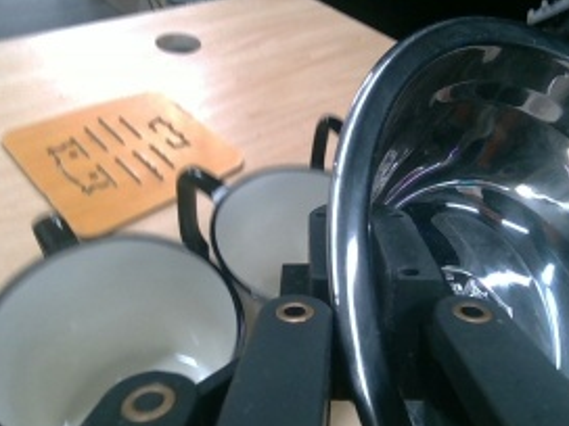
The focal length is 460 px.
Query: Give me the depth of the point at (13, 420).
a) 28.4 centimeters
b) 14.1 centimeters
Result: b
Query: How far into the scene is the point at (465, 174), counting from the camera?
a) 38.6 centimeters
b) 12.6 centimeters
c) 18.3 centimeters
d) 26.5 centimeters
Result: c
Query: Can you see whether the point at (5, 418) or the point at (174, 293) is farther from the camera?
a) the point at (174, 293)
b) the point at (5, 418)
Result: a
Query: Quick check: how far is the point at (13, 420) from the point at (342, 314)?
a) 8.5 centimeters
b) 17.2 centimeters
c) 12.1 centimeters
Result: c
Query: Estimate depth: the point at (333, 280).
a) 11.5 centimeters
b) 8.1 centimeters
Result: b
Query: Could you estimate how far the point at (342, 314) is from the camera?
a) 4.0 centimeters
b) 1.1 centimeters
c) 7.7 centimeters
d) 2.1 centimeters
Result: c
